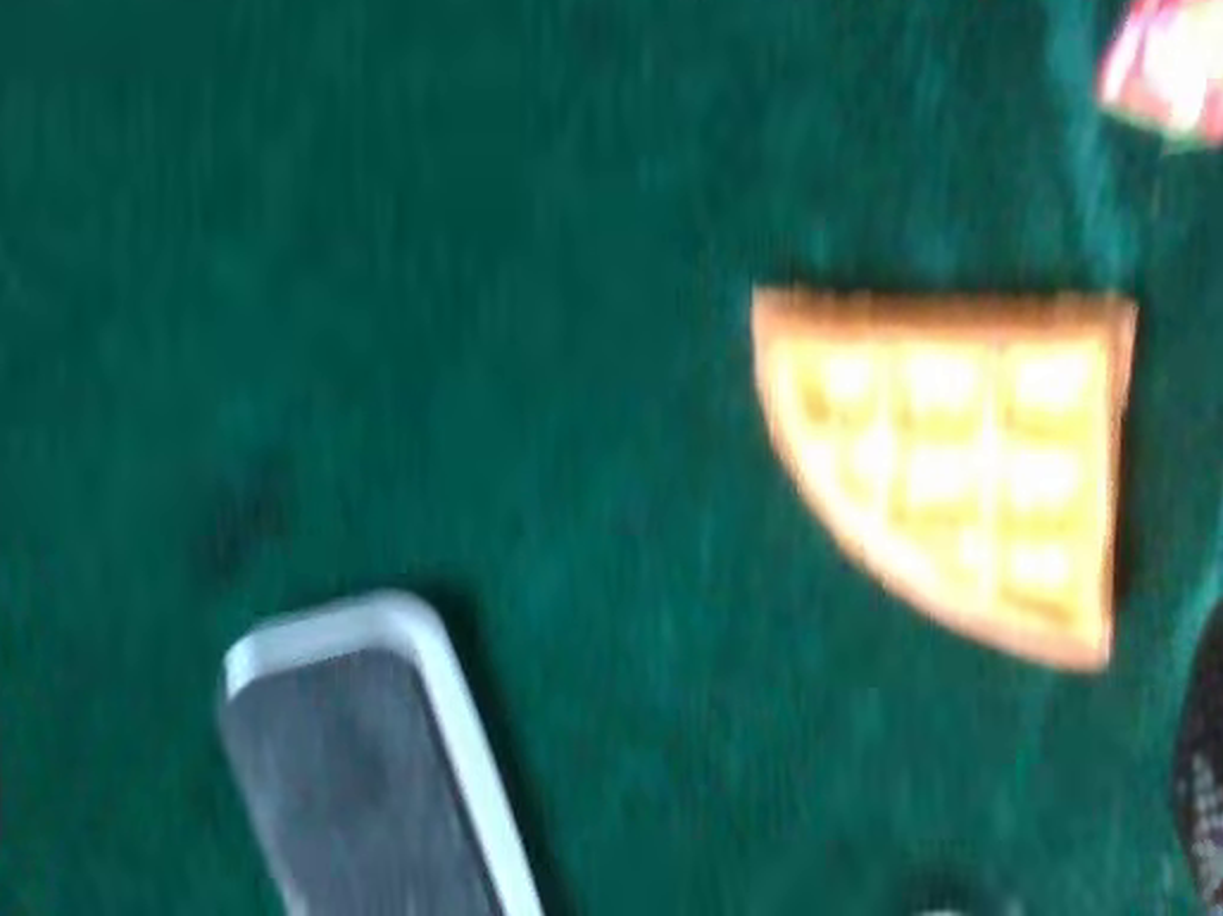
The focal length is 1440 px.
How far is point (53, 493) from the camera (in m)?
0.415
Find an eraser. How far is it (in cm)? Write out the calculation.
Location: (367, 764)
Endpoints: (247, 817), (488, 741)
Size in pixels = sqrt((488 - 247)^2 + (817 - 741)^2) = 253 px
True size: about 6.5 cm
Depth = focal length * true size / size in pixels = 1440 * 6.5 / 253 = 37.0 cm
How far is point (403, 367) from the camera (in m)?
0.388
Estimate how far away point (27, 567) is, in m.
0.420
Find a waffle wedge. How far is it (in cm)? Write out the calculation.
Location: (950, 462)
Endpoints: (791, 478), (1121, 483)
Size in pixels = sqrt((1121 - 791)^2 + (483 - 478)^2) = 330 px
True size: about 7.6 cm
Depth = focal length * true size / size in pixels = 1440 * 7.6 / 330 = 33.2 cm
